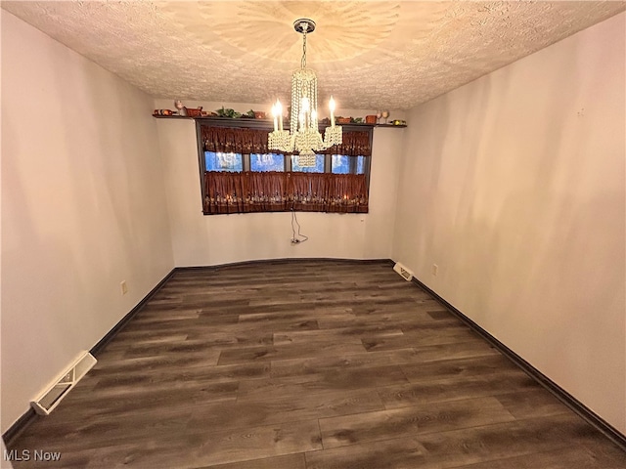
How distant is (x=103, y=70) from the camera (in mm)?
2246

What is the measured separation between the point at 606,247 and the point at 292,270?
3.12 m

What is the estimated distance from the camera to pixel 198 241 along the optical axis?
375 centimetres

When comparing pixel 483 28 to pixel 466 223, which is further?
pixel 466 223

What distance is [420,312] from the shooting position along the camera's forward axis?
2.77m

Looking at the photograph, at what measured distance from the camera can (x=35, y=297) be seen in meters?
1.58

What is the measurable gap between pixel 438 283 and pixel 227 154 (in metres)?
3.24

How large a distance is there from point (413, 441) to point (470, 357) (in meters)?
1.01

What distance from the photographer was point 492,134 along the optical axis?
2.26 m

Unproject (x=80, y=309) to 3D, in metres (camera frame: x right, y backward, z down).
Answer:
(-1.77, -1.95, 0.57)

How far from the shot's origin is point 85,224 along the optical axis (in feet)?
6.63

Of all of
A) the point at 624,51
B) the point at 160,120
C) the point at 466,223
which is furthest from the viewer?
the point at 160,120

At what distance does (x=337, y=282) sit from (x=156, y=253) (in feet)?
7.67

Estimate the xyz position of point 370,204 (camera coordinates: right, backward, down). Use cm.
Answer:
(90, -405, -47)

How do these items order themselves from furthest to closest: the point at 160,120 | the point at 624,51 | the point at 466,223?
the point at 160,120, the point at 466,223, the point at 624,51

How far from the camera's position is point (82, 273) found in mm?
1977

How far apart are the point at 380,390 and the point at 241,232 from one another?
2863mm

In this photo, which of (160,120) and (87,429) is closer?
(87,429)

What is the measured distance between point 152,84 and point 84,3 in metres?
1.46

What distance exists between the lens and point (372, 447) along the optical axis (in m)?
1.41

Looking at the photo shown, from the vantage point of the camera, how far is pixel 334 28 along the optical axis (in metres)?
1.59

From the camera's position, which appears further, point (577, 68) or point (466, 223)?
point (466, 223)

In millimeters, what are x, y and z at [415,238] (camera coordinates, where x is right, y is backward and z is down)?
(1415, -3543, 61)
